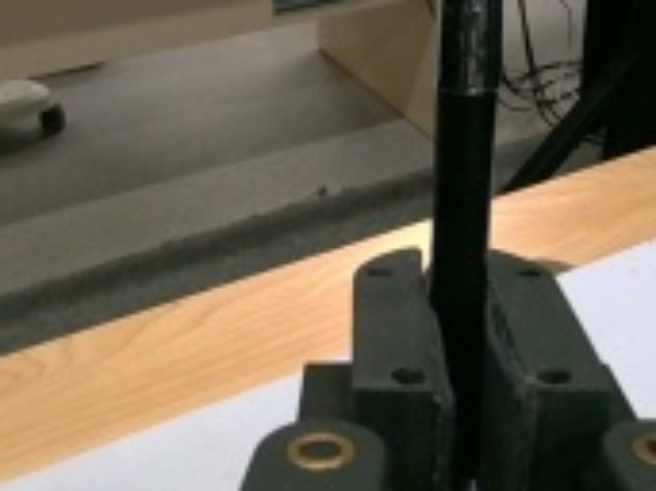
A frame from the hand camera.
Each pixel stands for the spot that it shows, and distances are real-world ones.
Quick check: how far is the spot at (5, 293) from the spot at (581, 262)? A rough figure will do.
about 4ft
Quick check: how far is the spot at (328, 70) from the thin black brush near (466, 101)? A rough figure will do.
about 7ft
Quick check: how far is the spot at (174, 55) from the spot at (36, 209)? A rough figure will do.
about 2ft
